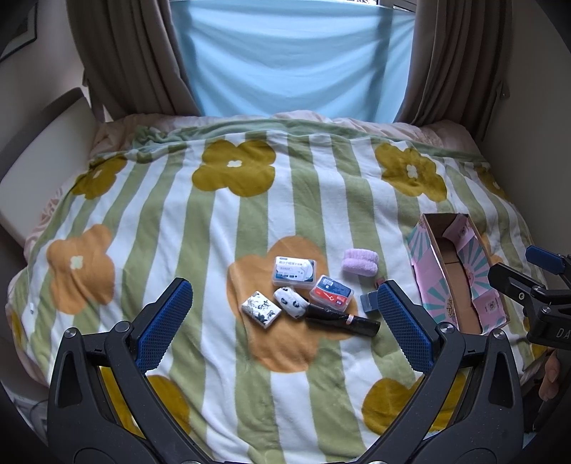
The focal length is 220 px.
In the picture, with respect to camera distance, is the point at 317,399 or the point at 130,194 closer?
the point at 317,399

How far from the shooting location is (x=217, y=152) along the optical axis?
0.693 meters

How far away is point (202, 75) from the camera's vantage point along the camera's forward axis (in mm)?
831

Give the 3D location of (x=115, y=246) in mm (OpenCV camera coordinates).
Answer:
(-449, 74, 448)

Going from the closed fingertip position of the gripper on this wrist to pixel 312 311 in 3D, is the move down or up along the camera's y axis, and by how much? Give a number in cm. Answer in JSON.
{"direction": "down", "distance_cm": 13.4}

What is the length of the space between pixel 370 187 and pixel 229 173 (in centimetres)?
39.8

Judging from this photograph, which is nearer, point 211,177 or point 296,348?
point 296,348

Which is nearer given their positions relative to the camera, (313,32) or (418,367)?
(418,367)

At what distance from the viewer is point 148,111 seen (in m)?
0.836

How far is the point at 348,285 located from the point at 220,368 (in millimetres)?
300

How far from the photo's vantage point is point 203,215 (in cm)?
52.3

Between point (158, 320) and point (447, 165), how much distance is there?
2.975ft

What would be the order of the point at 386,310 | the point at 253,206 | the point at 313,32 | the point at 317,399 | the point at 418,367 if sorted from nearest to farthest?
the point at 418,367, the point at 386,310, the point at 317,399, the point at 253,206, the point at 313,32

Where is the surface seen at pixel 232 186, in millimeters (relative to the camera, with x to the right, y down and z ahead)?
(-144, -87, 582)

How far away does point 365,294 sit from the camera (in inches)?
15.66

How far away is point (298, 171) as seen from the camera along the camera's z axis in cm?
59.4

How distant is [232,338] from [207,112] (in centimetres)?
104.1

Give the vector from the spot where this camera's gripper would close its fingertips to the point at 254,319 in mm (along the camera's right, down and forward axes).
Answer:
(-54, 150, 235)

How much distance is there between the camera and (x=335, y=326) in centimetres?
35.8

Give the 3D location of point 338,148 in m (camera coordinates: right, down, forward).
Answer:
(0.178, -0.229, 0.670)

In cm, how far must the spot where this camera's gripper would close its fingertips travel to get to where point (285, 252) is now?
32.8

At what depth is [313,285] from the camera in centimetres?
40.3

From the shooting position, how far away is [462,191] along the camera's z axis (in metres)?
0.546

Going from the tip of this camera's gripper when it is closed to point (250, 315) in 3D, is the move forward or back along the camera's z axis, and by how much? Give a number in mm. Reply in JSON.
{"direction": "forward", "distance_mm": 240}

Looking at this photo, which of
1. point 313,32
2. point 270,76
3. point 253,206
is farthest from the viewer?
point 270,76

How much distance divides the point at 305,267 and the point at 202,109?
3.122 feet

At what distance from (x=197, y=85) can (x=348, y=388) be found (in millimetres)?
1233
